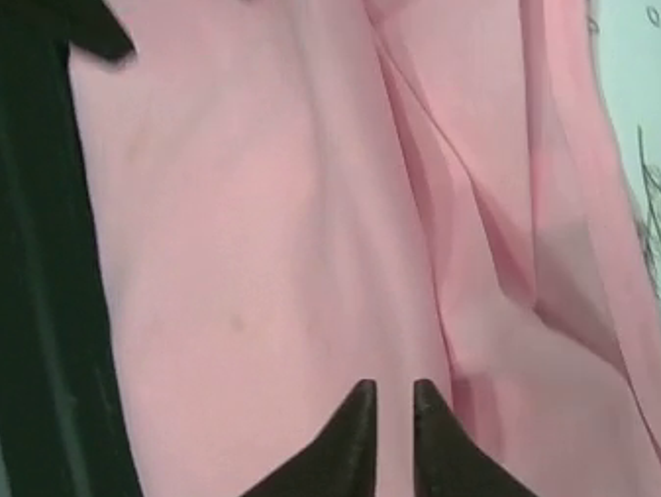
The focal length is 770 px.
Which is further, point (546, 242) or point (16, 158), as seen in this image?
point (16, 158)

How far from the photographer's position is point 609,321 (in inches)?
9.04

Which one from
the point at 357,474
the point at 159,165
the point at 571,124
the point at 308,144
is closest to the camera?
the point at 357,474

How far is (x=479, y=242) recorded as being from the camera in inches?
9.38

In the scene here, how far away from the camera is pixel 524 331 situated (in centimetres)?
23.8

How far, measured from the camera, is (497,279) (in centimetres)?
23.9

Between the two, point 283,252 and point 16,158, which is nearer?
point 283,252

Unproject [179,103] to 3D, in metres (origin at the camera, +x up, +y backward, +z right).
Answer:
(0.052, -0.290, -0.054)

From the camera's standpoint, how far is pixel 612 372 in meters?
0.229

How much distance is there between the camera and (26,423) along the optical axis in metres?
0.432

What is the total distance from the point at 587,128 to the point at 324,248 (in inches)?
3.52

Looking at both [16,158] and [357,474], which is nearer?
[357,474]

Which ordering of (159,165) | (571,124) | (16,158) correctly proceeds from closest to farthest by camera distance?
1. (571,124)
2. (159,165)
3. (16,158)

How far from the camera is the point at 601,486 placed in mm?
230

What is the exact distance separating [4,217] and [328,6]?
255mm

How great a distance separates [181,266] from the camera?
28.5 centimetres

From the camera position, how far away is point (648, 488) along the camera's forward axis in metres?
0.222

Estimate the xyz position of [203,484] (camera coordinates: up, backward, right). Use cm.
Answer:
(-9.0, -29.3, -4.8)

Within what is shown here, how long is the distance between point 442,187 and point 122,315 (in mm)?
136

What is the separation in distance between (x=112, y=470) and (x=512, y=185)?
0.832ft

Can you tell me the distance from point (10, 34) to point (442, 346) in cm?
30.7

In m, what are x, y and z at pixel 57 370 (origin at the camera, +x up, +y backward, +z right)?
(-0.064, -0.410, -0.141)

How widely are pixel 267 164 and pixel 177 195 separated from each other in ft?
0.141
